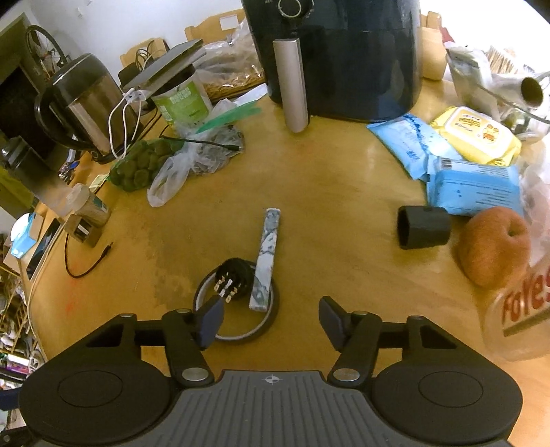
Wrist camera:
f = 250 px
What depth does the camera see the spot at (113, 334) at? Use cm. 7.1
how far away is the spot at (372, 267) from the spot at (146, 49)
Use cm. 124.5
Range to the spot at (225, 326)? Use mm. 243
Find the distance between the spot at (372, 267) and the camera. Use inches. 9.3
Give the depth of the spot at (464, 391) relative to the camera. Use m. 0.039
